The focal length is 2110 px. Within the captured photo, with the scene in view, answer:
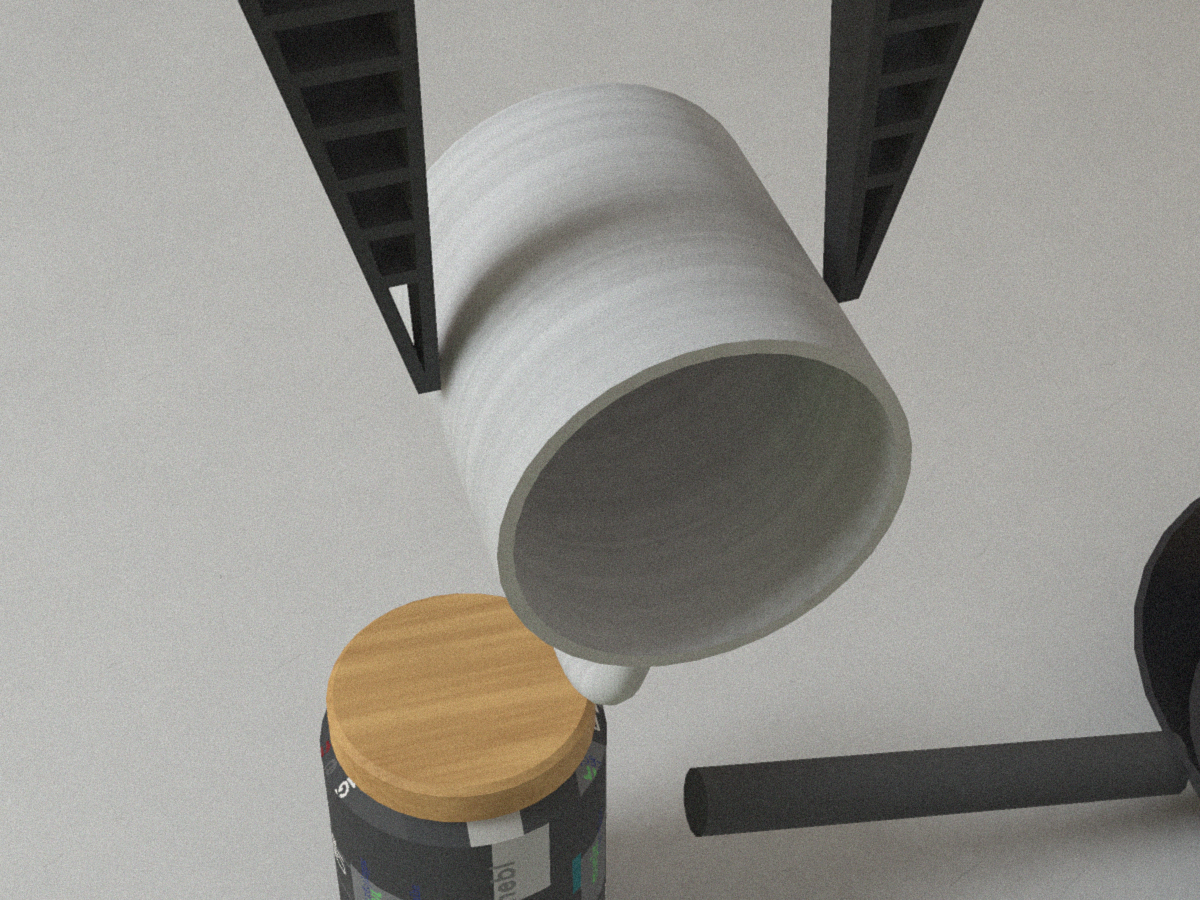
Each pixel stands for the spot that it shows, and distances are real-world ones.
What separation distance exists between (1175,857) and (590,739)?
0.242m

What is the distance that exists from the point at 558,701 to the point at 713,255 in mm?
250

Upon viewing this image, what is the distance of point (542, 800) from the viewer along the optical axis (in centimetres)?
59.2

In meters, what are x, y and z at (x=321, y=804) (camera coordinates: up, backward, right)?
(-0.125, -0.742, -0.098)

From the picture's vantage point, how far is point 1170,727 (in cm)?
71.5

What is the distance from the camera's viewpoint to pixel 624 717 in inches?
30.39

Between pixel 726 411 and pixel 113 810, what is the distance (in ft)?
1.247

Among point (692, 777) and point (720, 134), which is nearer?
point (720, 134)

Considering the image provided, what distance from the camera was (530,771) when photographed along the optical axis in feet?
1.904

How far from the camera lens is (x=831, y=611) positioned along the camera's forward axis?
31.94 inches

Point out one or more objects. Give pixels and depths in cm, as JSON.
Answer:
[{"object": "mug", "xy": [688, 464], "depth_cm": 44.1}]

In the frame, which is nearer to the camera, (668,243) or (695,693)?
(668,243)

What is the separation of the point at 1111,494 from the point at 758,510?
46.9 cm

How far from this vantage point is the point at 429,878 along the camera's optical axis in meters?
0.596

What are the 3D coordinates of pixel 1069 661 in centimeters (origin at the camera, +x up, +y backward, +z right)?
(-7.9, -79.3, 17.6)

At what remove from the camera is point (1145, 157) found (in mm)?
1038

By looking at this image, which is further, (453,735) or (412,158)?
(453,735)

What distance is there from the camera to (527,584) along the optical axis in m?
0.394
